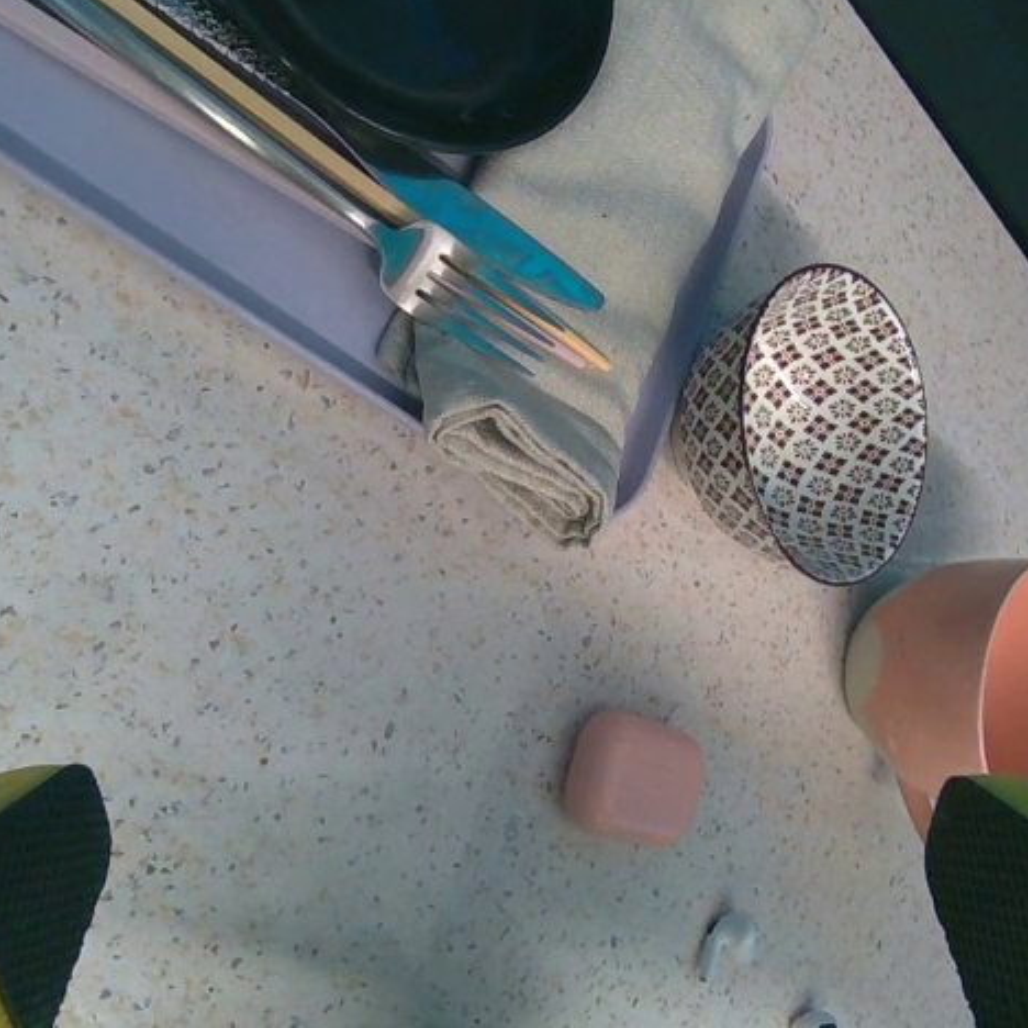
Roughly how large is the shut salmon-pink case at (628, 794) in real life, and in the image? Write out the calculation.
Actual span: about 4.4 cm
Edge pixels: (615, 836), (654, 719)
Span in pixels = sqrt((654 - 615)^2 + (836 - 719)^2) = 123 px
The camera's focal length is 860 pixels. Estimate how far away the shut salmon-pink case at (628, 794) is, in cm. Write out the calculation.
Distance from the camera = focal length * actual span / span in pixels = 860 * 4.4 / 123 = 30.8 cm
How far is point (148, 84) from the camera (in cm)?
22.3
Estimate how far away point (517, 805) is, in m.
0.303
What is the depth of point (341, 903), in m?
0.264
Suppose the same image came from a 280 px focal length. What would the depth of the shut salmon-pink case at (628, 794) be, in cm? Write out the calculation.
Distance from the camera = focal length * actual span / span in pixels = 280 * 4.4 / 123 = 10.0 cm
